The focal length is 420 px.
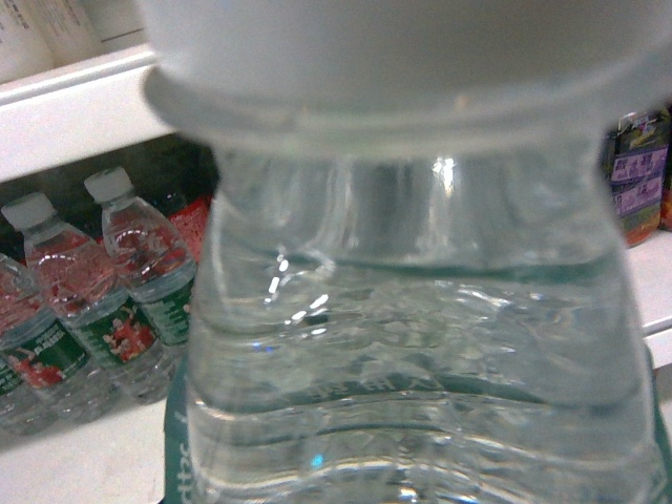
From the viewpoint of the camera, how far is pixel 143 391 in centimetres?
40.9

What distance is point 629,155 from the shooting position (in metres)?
0.362

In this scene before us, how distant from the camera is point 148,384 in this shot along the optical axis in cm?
40.7

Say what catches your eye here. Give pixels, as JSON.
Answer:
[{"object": "shelved water bottles", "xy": [96, 305]}, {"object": "clear ribbed water bottle", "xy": [420, 348]}]

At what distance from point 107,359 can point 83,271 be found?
0.088 meters

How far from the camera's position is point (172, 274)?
1.188 feet

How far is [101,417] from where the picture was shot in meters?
0.424

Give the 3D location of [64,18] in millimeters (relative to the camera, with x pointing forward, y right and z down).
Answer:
(343, -231, -201)

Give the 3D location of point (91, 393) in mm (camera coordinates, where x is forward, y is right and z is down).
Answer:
(409, -249, 131)

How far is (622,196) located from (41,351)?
1.794 ft

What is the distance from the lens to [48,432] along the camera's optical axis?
16.73 inches

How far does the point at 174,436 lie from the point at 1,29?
0.354m

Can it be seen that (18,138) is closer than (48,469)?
Yes

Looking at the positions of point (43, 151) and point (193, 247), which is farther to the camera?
point (193, 247)

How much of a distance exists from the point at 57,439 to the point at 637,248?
2.023 ft

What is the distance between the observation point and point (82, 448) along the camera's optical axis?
39.6cm

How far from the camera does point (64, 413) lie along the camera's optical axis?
41.0cm
